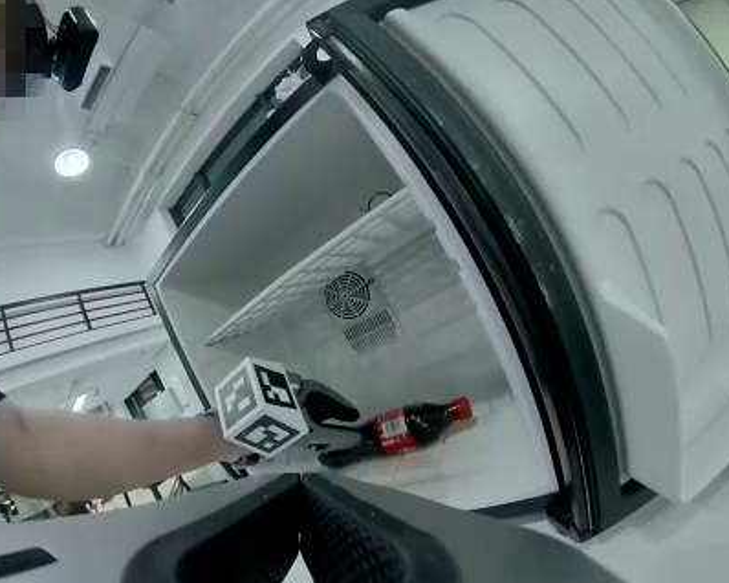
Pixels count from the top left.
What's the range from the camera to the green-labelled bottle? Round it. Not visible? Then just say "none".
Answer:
none
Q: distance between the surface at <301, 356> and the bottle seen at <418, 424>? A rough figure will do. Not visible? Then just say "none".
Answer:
Approximately 261 mm
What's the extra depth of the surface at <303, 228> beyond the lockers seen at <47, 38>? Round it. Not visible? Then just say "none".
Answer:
none
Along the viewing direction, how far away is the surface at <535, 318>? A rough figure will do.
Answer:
Approximately 167 mm
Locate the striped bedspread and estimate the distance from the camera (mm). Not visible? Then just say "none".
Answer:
none
